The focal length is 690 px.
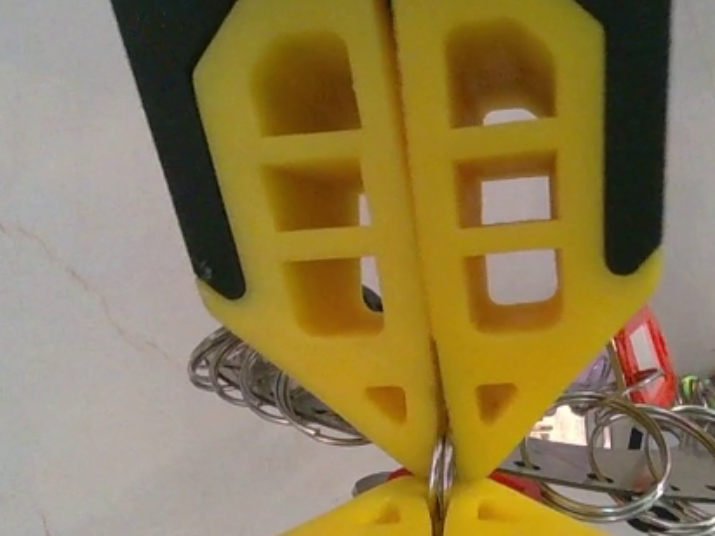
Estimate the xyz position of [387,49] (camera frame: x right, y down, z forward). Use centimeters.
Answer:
(0.3, -2.2, 6.9)

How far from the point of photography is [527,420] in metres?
0.081

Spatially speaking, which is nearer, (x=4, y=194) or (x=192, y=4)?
(x=192, y=4)

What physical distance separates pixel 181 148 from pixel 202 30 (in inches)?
0.51

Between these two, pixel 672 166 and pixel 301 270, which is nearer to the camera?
pixel 301 270

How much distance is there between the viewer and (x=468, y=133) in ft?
0.225

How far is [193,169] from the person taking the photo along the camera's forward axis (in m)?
0.078

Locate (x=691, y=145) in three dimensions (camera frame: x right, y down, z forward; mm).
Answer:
(123, -45, 240)

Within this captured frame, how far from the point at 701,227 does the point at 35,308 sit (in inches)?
12.76

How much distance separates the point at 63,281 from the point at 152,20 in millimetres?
323

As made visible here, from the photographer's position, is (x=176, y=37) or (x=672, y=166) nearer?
(x=176, y=37)

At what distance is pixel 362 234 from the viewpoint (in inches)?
3.00

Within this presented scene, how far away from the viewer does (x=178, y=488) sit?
12.88 inches

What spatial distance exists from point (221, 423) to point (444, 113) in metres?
0.275

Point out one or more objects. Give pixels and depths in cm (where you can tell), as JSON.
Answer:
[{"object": "keyring", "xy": [639, 474]}, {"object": "keys", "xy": [642, 359], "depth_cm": 23.1}]

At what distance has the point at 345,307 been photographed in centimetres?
8.8

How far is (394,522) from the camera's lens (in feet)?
0.254

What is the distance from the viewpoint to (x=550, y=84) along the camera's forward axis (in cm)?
7.0
